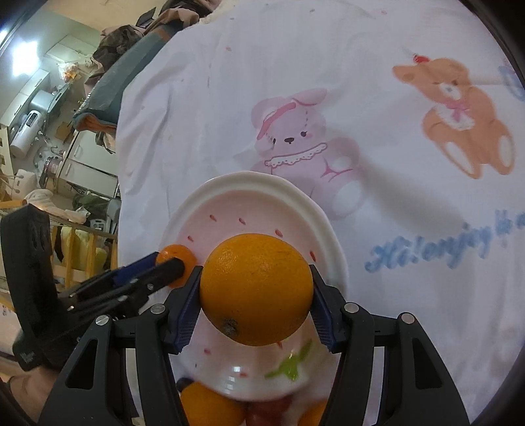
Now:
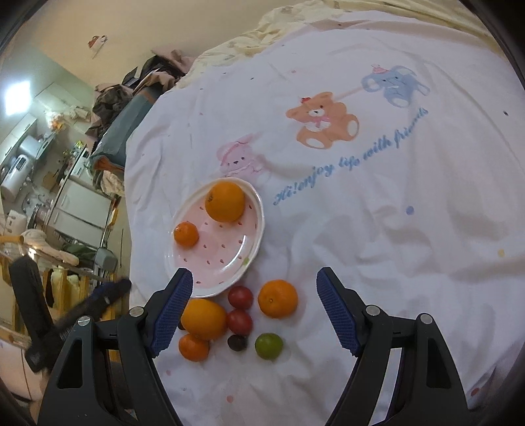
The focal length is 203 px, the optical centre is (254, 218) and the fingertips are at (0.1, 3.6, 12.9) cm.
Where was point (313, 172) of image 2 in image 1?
[462, 234]
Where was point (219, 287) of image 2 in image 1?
[237, 388]
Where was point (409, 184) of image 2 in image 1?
out of view
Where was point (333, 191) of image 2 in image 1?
[483, 296]
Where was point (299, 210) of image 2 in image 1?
[421, 305]
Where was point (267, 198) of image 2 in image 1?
[356, 247]
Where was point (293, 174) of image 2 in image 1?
[417, 214]
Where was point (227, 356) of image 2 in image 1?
out of view
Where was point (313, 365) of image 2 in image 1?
out of view
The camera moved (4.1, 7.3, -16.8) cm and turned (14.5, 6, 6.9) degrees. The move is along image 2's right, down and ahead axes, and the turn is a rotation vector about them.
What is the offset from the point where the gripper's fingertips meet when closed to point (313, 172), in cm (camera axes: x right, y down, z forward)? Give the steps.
Same point in image 1: (462, 234)
Lens distortion: too large to triangulate
Depth by eye ≈ 25.3 cm
Right of the camera ≈ 7.7 cm
Down from the camera ≈ -6.0 cm
Offset = (right, down, depth) - fingertips = (7.7, -6.0, 25.3) - (0.1, 3.6, 12.9) = (7.6, -9.6, 12.4) cm
Between the fingers? no
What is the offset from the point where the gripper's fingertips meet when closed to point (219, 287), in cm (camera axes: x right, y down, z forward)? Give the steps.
Same point in image 1: (237, 388)
Lens distortion: too large to triangulate
Depth by eye ≈ 24.9 cm
Right of the camera ≈ -4.6 cm
Down from the camera ≈ 9.0 cm
Offset = (right, down, depth) - fingertips = (-4.6, 9.0, 24.9) - (0.1, 3.6, 12.9) = (-4.7, 5.4, 12.0) cm
Between the fingers? no
